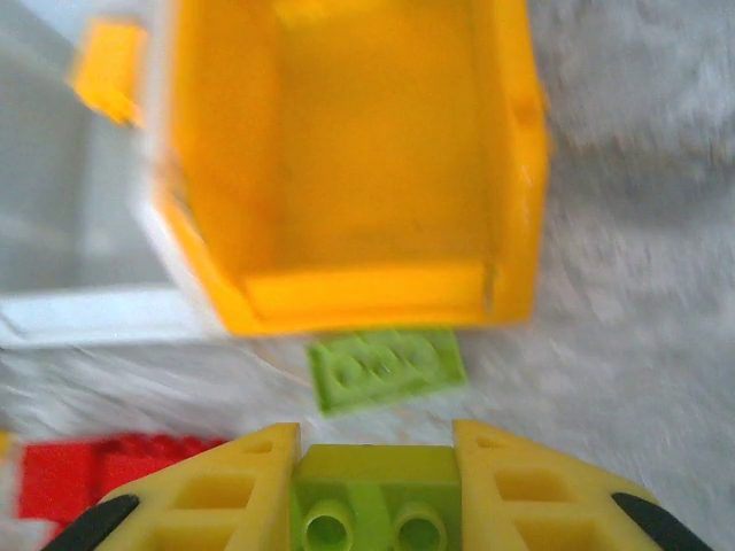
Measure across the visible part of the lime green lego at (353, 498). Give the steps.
Real span ≈ 2.4 cm
Opposite edges: (292, 498), (461, 498)
Span in pixels = 461 - 292 = 169 px
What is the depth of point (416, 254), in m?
0.204
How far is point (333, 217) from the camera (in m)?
0.215
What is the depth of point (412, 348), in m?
0.189
